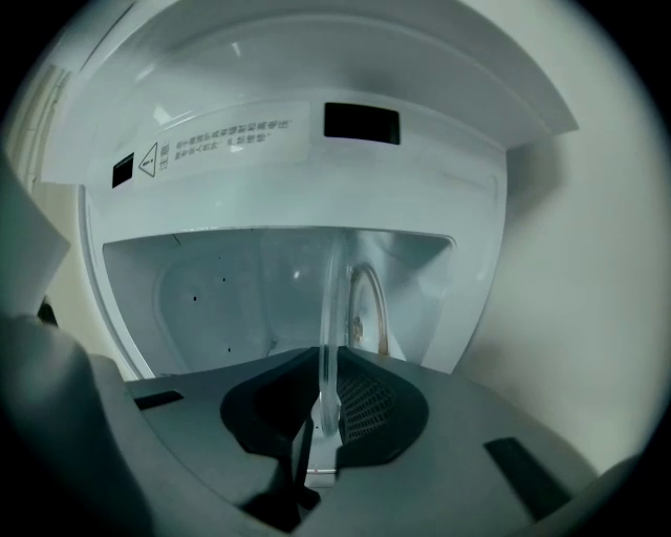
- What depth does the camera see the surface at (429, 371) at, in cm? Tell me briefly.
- The surface at (429, 371) appears at a camera distance of 6.4 cm.
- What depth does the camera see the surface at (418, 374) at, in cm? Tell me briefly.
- The surface at (418, 374) appears at a camera distance of 6.2 cm.
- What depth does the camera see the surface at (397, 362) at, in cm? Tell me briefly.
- The surface at (397, 362) appears at a camera distance of 7.8 cm.
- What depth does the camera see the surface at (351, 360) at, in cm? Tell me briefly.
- The surface at (351, 360) appears at a camera distance of 8.6 cm.
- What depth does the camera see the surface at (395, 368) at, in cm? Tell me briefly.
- The surface at (395, 368) appears at a camera distance of 7.0 cm.
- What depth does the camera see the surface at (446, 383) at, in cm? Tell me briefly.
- The surface at (446, 383) appears at a camera distance of 5.2 cm.
